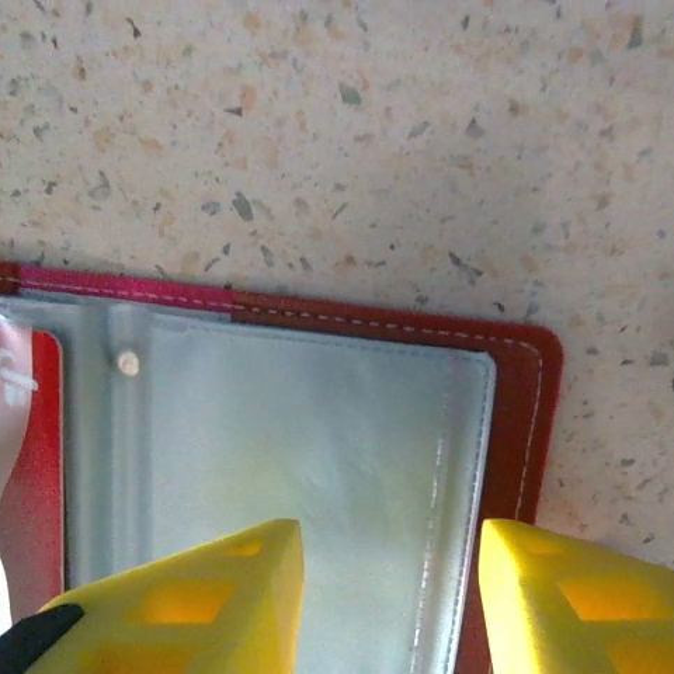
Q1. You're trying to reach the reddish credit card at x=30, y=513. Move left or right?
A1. To line up with the reddish credit card at x=30, y=513, the gripper must shift left.

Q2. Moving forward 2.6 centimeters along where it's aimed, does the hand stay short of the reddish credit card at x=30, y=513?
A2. no

